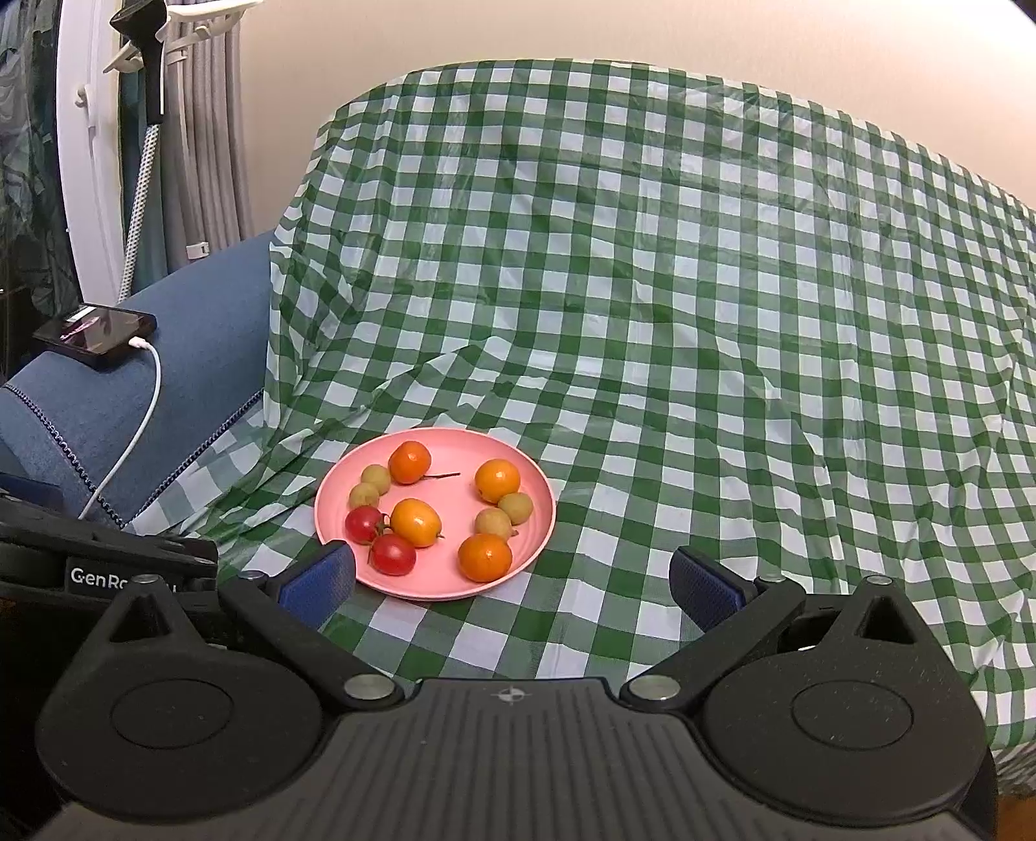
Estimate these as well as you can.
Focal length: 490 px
From the camera's view, which of left or right makes the statement 'the black phone lies to the ___ of the orange fruit at (484, 556)' true?
A: left
B: right
A
If something were placed exactly halfway between the orange fruit at (484, 556) and the black phone, would it appear to the left of the orange fruit at (484, 556)?
A: no
B: yes
B
